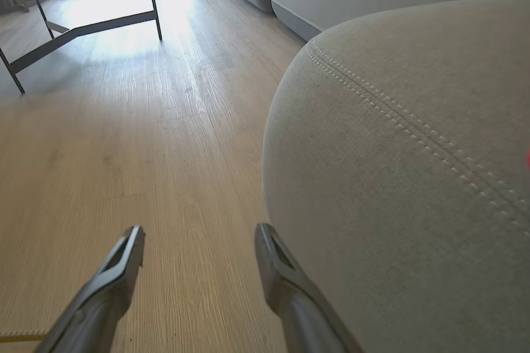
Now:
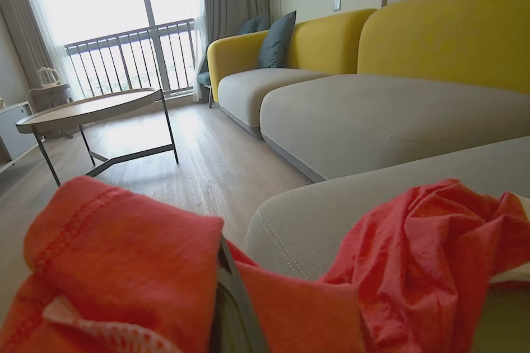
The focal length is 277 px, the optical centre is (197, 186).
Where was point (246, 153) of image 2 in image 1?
[250, 29]
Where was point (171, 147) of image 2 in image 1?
[153, 15]
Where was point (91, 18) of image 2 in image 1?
out of view
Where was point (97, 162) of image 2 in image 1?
[56, 35]
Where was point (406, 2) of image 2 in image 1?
out of view
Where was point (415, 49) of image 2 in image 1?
out of view
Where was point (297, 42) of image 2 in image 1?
out of view
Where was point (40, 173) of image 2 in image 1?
out of view
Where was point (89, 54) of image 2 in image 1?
out of view
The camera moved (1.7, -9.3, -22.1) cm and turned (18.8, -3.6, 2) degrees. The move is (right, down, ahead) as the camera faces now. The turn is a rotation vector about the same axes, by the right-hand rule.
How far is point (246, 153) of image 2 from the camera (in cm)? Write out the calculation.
Match in image 1: (250, 29)
Lens distortion: small
With the camera's turn undone = (250, 29) rotated by (-18.8, 3.6, -2) degrees = (258, 130)
Disparity in y = 130 - 153 = -23 px
Pixels from centre = 130 - 186 = -56 px
Depth = (focal length × move down - pixels from centre × move ahead) / disparity = (277 × (-9.3) - (-56) × (-22.1)) / (-23) = (-2576.1 - 1237.6) / (-23) = -3813.7 / (-23) = 165.8 cm
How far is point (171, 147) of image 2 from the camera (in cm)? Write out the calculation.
Match in image 1: (153, 15)
Lens distortion: small
With the camera's turn undone = (153, 15) rotated by (-18.8, 3.6, -2) degrees = (172, 124)
Disparity in y = 124 - 147 = -23 px
Pixels from centre = 124 - 186 = -62 px
Depth = (focal length × move down - pixels from centre × move ahead) / disparity = (277 × (-9.3) - (-62) × (-22.1)) / (-23) = (-2576.1 - 1370.2) / (-23) = -3946.3 / (-23) = 171.6 cm
